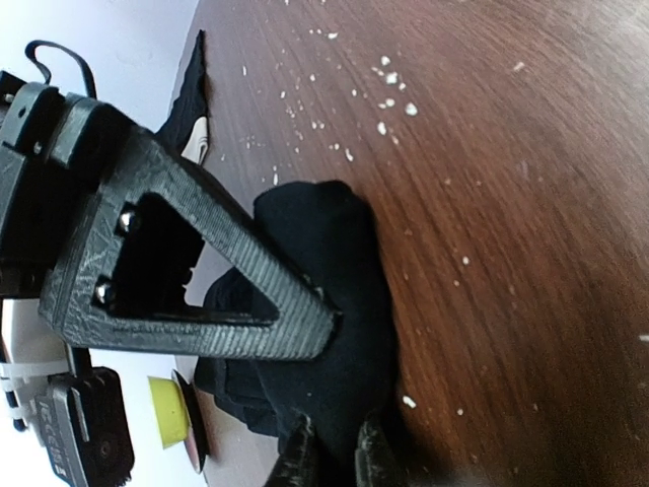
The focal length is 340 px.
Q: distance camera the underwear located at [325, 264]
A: about 99 millimetres
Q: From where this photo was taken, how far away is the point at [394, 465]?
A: about 66 millimetres
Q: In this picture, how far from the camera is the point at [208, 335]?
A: about 89 millimetres
